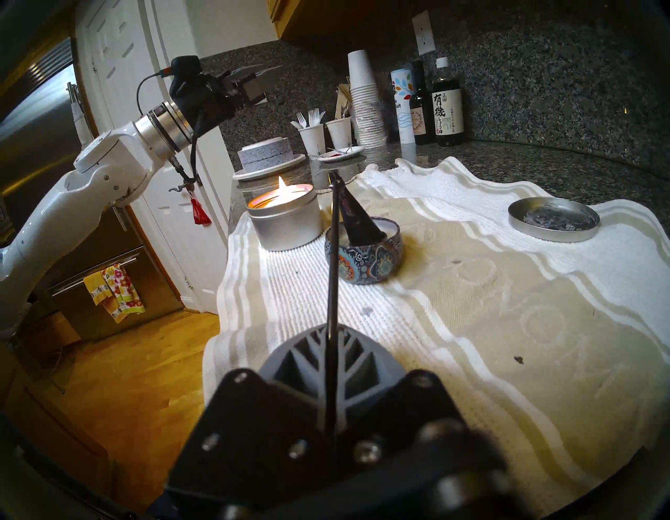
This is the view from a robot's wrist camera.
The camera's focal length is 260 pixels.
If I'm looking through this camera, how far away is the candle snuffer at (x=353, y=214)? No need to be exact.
17cm
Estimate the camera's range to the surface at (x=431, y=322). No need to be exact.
15cm
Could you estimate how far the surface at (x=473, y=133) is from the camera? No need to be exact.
60cm
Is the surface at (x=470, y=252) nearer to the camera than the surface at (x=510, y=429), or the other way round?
the surface at (x=510, y=429)
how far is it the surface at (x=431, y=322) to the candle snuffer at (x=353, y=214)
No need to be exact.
9cm
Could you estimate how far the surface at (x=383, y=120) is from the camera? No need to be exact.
79cm
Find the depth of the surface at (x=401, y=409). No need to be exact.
6cm
